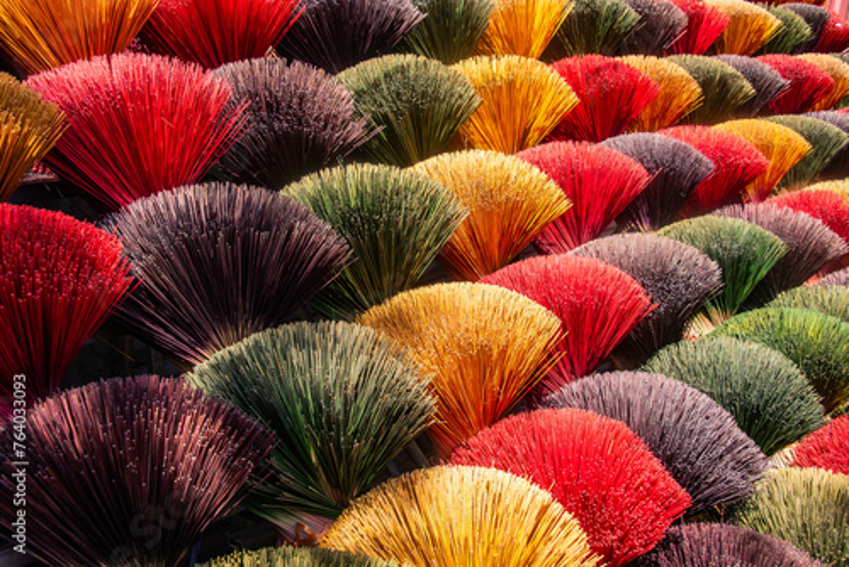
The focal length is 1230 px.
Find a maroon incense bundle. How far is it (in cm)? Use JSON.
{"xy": [674, 432], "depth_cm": 240.8}
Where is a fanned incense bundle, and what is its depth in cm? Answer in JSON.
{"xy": [321, 411], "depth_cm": 218.4}
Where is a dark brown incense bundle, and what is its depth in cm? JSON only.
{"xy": [221, 265], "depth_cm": 235.7}
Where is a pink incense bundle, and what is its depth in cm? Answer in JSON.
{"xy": [138, 124], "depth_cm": 245.2}
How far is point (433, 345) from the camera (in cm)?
239.3
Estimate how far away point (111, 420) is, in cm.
200.5
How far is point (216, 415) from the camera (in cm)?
207.5
